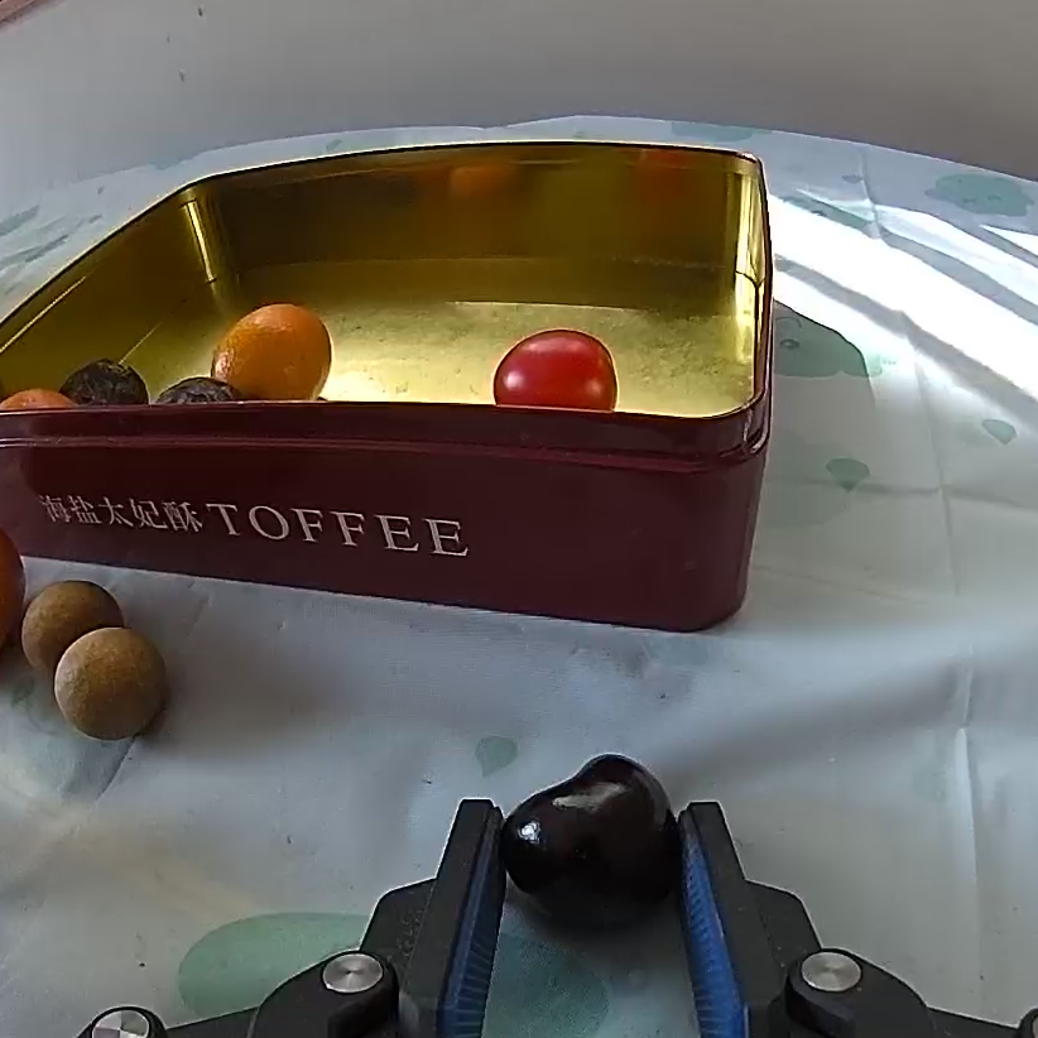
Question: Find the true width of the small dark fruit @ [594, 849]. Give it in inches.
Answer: 1.0 inches.

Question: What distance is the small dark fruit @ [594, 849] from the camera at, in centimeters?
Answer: 11.0 centimeters.

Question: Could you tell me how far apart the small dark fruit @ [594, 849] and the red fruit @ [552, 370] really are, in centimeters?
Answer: 11.9 centimeters.

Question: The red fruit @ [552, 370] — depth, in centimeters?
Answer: 18.2 centimeters.

